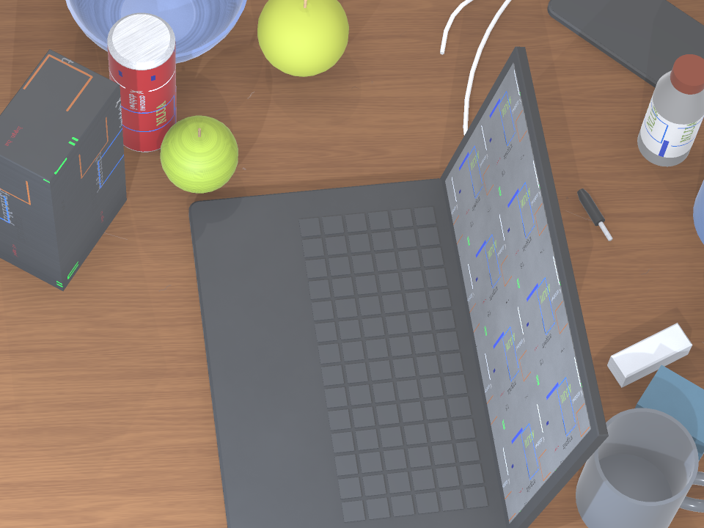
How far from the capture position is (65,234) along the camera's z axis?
1632mm

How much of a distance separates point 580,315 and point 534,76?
15.13 inches

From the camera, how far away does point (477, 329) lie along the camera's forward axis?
1671mm

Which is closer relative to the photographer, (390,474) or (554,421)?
(554,421)

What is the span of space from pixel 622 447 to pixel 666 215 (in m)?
0.224

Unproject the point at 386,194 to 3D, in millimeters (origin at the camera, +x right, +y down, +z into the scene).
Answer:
(28, -57, 1743)

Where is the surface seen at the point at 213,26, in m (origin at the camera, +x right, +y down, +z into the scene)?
(-0.118, -0.203, 1.808)

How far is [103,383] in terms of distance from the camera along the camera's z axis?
1.662 meters

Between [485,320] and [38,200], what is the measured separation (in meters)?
0.358

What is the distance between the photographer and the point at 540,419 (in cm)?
154.6

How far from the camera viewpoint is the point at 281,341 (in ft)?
5.497

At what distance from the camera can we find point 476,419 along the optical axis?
65.16 inches

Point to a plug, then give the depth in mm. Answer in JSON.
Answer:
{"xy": [593, 211], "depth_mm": 1751}

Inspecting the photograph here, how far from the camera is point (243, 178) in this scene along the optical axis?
1755mm

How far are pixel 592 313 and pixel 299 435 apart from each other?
0.264 metres

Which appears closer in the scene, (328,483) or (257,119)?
(328,483)

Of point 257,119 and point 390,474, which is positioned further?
point 257,119

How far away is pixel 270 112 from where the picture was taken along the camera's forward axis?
178.6cm

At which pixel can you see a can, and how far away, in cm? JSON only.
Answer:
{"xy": [144, 78], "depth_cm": 165.5}
